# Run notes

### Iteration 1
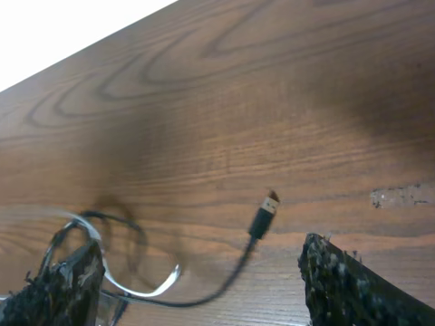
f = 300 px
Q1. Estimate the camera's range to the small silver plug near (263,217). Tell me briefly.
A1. 29 centimeters from the camera.


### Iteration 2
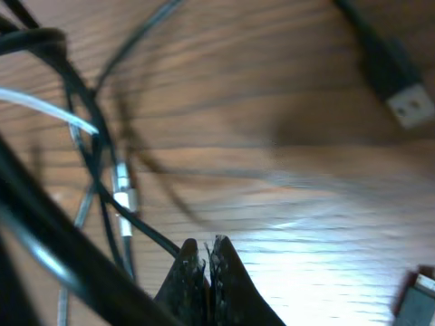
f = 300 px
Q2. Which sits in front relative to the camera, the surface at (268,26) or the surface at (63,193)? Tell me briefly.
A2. The surface at (268,26), I think.

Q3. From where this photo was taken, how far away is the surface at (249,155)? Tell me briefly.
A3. 15 centimeters.


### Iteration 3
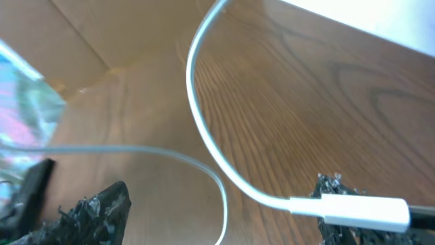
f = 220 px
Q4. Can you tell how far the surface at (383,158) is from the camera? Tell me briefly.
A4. About 26 centimeters.

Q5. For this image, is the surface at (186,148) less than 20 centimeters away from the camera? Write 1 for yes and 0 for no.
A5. 0


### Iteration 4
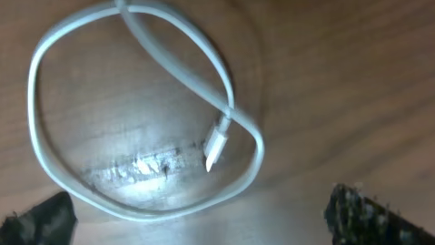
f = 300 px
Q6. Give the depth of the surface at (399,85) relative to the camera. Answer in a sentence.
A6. The camera is 16 centimeters from the surface at (399,85).

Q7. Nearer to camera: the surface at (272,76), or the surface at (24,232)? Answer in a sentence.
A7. It's the surface at (24,232).

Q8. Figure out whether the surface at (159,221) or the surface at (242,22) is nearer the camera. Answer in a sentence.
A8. That's the surface at (242,22).


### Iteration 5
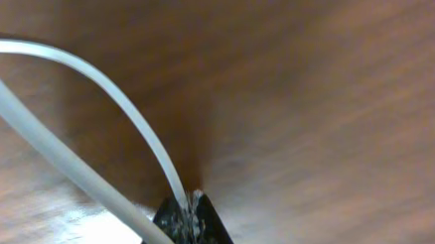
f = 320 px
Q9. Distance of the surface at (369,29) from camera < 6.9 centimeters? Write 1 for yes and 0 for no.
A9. 0


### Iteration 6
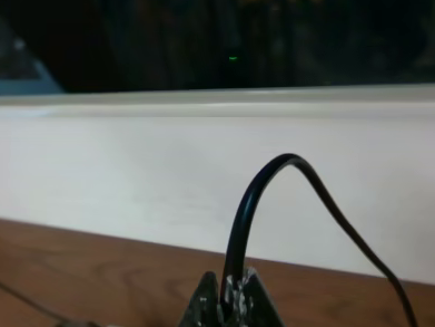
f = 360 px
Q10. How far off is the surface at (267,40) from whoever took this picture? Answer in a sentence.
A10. That's 68 centimeters.

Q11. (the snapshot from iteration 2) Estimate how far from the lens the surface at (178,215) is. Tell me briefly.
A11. 17 centimeters or so.

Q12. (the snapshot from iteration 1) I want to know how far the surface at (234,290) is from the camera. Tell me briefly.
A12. 29 centimeters.

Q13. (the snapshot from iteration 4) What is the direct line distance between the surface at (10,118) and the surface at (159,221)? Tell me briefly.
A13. approx 10 centimeters

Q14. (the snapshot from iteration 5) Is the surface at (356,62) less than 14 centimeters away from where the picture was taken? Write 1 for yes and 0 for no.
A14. 1

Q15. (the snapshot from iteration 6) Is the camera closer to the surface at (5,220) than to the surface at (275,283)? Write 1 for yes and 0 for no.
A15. 0

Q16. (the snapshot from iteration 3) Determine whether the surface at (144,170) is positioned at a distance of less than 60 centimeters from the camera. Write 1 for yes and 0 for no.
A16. 1

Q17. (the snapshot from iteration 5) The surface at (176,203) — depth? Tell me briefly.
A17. Around 9 centimeters.

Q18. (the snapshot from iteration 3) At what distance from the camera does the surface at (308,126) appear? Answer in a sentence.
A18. It's roughly 33 centimeters from the lens.

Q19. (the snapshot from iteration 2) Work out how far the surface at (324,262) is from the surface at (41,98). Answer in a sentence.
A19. It comes to 21 centimeters.

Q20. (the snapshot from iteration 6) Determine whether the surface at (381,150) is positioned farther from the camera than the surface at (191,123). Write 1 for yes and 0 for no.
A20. 0

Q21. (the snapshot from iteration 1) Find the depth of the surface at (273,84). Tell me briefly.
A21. Somewhere near 32 centimeters.

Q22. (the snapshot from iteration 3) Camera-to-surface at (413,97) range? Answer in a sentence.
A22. The camera is 29 centimeters from the surface at (413,97).

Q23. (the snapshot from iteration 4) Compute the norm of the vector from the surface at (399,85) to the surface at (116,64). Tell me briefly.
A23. Best guess: 14 centimeters.

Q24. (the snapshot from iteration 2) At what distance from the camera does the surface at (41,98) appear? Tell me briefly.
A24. Roughly 20 centimeters.

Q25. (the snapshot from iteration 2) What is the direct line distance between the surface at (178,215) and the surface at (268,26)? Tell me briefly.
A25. approx 11 centimeters

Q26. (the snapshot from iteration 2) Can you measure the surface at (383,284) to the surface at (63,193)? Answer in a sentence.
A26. It comes to 20 centimeters.

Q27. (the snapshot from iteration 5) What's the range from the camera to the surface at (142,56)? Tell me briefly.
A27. Roughly 9 centimeters.

